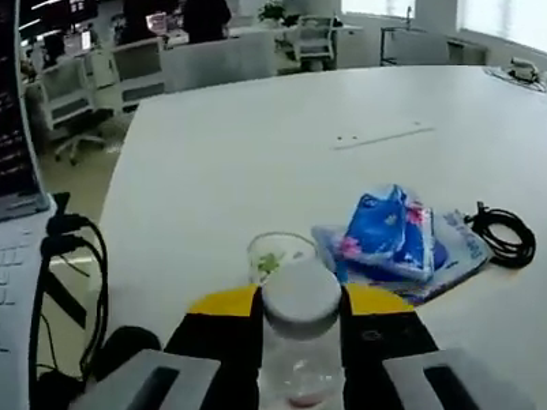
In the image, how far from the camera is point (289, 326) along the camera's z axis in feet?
0.331

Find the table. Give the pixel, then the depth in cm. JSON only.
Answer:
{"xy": [266, 150], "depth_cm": 55.8}

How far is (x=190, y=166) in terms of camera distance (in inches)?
20.90

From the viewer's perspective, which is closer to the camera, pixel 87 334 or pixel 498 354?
pixel 498 354

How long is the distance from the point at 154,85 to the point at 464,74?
2.017 meters

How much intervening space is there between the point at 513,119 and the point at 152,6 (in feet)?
10.974

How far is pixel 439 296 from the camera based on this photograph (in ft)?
0.893

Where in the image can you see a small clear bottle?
(300, 343)

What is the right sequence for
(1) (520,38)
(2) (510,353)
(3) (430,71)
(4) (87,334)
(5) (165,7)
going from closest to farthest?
1. (2) (510,353)
2. (4) (87,334)
3. (3) (430,71)
4. (1) (520,38)
5. (5) (165,7)

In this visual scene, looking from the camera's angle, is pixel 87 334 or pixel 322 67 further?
pixel 322 67

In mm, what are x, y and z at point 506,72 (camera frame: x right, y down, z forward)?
(1402, -745, 1170)

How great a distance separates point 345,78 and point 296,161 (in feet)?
2.092

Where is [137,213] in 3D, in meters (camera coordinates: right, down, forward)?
(-0.219, 0.019, 0.428)

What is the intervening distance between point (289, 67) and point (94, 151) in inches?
95.84

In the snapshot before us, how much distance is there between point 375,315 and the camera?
0.283 ft

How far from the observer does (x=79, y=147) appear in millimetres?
2452

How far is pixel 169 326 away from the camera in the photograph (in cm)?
27.6

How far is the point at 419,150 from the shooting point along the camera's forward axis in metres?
0.521

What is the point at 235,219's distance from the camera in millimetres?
406
